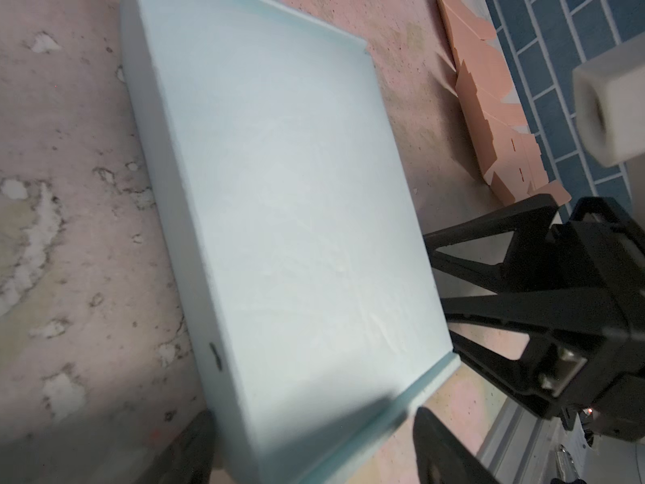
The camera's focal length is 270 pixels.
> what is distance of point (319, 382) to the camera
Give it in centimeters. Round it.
approx. 8 cm
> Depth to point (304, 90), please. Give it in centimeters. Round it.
approx. 11 cm
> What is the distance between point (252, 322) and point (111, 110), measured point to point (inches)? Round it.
approx. 4 in
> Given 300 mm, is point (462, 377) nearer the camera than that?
yes
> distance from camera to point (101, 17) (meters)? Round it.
approx. 0.11 m
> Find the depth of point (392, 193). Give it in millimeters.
approx. 135 mm
